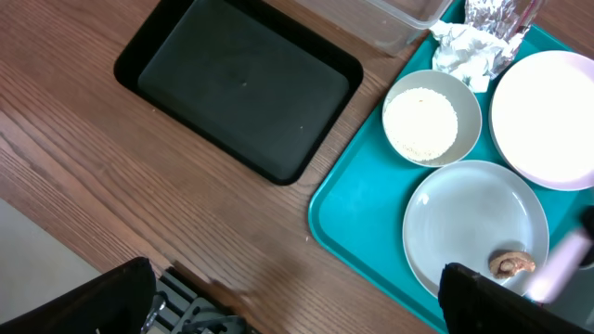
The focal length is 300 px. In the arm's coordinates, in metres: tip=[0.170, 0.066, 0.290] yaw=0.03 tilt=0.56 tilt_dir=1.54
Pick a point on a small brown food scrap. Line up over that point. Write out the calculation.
Small brown food scrap: pixel (512, 263)
Going straight down, the gripper lands at: (287, 217)
Gap right in the picture: about 0.283 m
Gap up in the picture: about -0.052 m
Picture right, in the arm's axes = (cos(yaw), sin(yaw)) = (cos(0.03), sin(0.03)) = (1.000, 0.030)
Picture up, in the arm's axes = (-sin(yaw), cos(yaw)) = (-0.030, 1.000)
Move = gap right * picture right + gap up * picture up = 0.283 * (1.000, 0.030) + (-0.052) * (-0.030, 1.000) = (0.285, -0.044) m
Goal = tip + move = (0.170, 0.066) + (0.285, -0.044) = (0.455, 0.022) m
Distance to move = sqrt(0.285^2 + (-0.044)^2) = 0.288 m
Already lined up (within 0.02 m)? 0.288 >= 0.02, so no
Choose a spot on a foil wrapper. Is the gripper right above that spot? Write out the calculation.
Foil wrapper: pixel (479, 43)
Going straight down, the gripper lands at: (287, 217)
Gap right in the picture: about 0.236 m
Gap up in the picture: about 0.221 m
Picture right, in the arm's axes = (cos(yaw), sin(yaw)) = (cos(0.03), sin(0.03)) = (1.000, 0.030)
Picture up, in the arm's axes = (-sin(yaw), cos(yaw)) = (-0.030, 1.000)
Move = gap right * picture right + gap up * picture up = 0.236 * (1.000, 0.030) + 0.221 * (-0.030, 1.000) = (0.229, 0.228) m
Goal = tip + move = (0.170, 0.066) + (0.229, 0.228) = (0.399, 0.294) m
Distance to move = sqrt(0.229^2 + 0.228^2) = 0.323 m
Lined up (within 0.02 m)? 0.323 >= 0.02, so no
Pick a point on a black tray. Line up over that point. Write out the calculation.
Black tray: pixel (227, 65)
Going straight down, the gripper lands at: (287, 217)
Gap right in the picture: about -0.085 m
Gap up in the picture: about 0.204 m
Picture right, in the arm's axes = (cos(yaw), sin(yaw)) = (cos(0.03), sin(0.03)) = (1.000, 0.030)
Picture up, in the arm's axes = (-sin(yaw), cos(yaw)) = (-0.030, 1.000)
Move = gap right * picture right + gap up * picture up = -0.085 * (1.000, 0.030) + 0.204 * (-0.030, 1.000) = (-0.091, 0.201) m
Goal = tip + move = (0.170, 0.066) + (-0.091, 0.201) = (0.079, 0.267) m
Distance to move = sqrt((-0.091)^2 + 0.201^2) = 0.221 m
Already lined up (within 0.02 m)? 0.221 >= 0.02, so no
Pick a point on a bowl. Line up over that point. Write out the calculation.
Bowl: pixel (430, 79)
Going straight down, the gripper lands at: (287, 217)
Gap right in the picture: about 0.176 m
Gap up in the picture: about 0.177 m
Picture right, in the arm's axes = (cos(yaw), sin(yaw)) = (cos(0.03), sin(0.03)) = (1.000, 0.030)
Picture up, in the arm's axes = (-sin(yaw), cos(yaw)) = (-0.030, 1.000)
Move = gap right * picture right + gap up * picture up = 0.176 * (1.000, 0.030) + 0.177 * (-0.030, 1.000) = (0.171, 0.182) m
Goal = tip + move = (0.170, 0.066) + (0.171, 0.182) = (0.341, 0.248) m
Distance to move = sqrt(0.171^2 + 0.182^2) = 0.250 m
Already lined up (within 0.02 m)? 0.250 >= 0.02, so no
